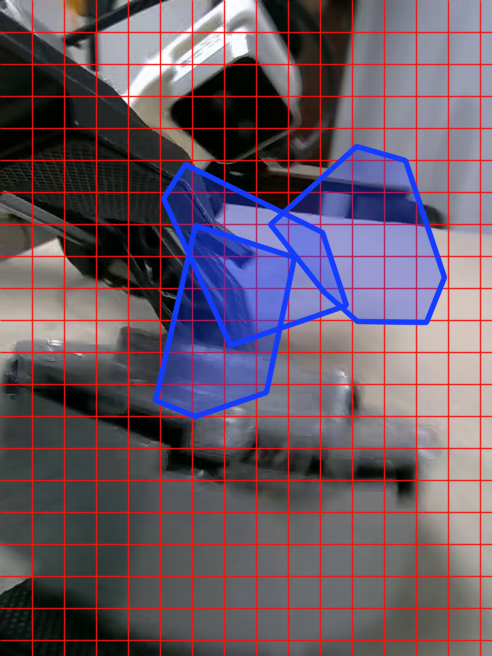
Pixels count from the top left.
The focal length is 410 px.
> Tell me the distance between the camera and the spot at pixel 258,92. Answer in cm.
14.9 cm.
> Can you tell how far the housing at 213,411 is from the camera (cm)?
7.3 cm.
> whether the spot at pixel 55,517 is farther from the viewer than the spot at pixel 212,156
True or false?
False.
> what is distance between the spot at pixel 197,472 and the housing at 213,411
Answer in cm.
1.1 cm.
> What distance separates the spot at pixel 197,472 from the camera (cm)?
6.8 cm.
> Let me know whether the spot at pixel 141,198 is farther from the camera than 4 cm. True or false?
True.
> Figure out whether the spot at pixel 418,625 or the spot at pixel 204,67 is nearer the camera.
The spot at pixel 418,625.
